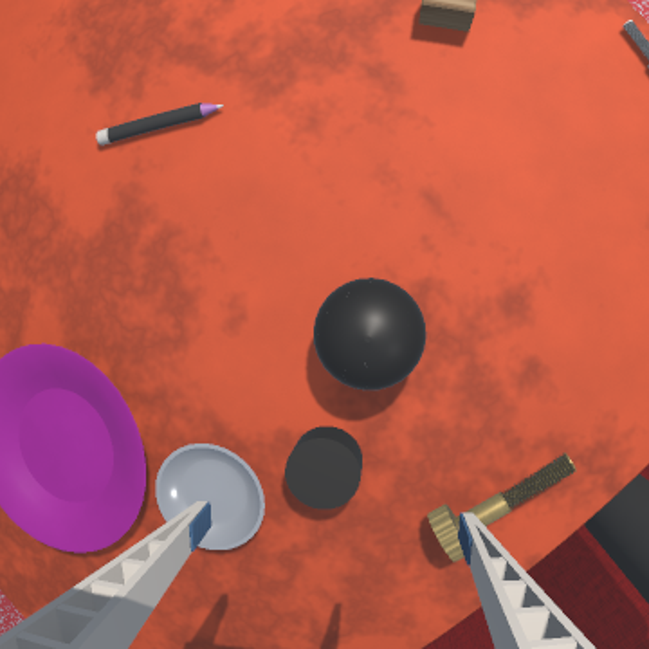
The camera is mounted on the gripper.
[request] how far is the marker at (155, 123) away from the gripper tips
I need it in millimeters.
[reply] Around 314 mm, I'd say.
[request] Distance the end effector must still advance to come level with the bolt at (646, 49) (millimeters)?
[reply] 209 mm forward.
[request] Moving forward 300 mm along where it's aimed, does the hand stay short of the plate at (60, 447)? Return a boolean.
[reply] False
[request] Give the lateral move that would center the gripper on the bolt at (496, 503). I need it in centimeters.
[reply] Just about 8.9 cm right.
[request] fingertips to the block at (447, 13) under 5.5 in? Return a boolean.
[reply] False
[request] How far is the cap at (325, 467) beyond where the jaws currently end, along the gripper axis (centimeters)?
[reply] Estimated 19.4 cm.
